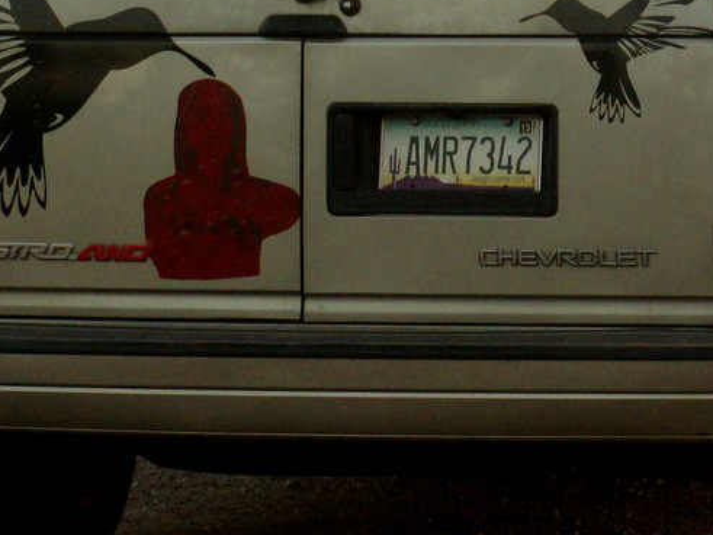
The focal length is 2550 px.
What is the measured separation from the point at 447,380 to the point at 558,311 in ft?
0.77

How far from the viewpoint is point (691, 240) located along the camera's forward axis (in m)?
4.58

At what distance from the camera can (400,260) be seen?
4.70 metres

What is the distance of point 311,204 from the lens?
4728mm

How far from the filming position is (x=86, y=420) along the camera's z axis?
15.9ft

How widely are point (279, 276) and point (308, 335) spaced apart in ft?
0.41

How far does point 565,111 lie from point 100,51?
0.88 m

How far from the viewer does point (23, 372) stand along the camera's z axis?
484 centimetres

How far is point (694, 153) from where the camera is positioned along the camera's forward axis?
4.55m

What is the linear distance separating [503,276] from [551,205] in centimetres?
16

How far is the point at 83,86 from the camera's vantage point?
480 centimetres

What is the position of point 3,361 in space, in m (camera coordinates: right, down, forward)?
(-0.65, 0.17, 4.85)

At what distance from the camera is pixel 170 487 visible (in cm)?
684

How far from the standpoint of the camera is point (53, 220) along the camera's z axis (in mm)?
4834

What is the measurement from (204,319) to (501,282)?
1.84 ft

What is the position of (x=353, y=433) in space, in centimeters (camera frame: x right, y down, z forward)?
(0, 30, 472)

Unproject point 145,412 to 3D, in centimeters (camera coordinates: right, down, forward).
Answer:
(-39, 27, 480)

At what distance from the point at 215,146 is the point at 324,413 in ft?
1.74
